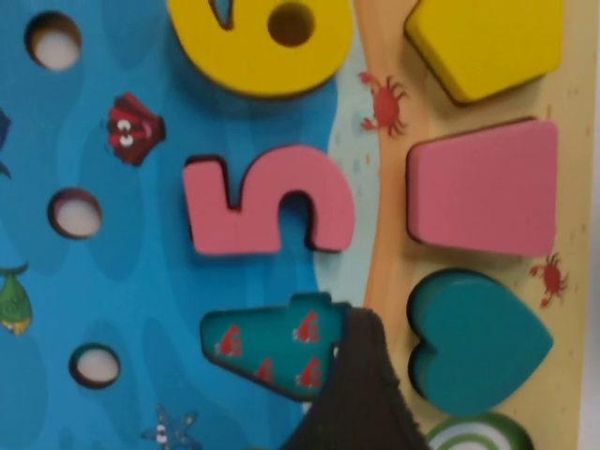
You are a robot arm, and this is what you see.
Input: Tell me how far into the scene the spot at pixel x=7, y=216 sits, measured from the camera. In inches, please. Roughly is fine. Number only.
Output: 5
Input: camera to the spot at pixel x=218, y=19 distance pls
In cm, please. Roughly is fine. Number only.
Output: 12
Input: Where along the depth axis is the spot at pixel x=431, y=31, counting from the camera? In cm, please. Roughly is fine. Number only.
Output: 12
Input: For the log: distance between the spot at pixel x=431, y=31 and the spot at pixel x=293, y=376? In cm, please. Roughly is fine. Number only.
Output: 9
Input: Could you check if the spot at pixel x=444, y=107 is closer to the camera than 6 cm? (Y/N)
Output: N
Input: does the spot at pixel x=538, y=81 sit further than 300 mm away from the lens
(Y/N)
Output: N
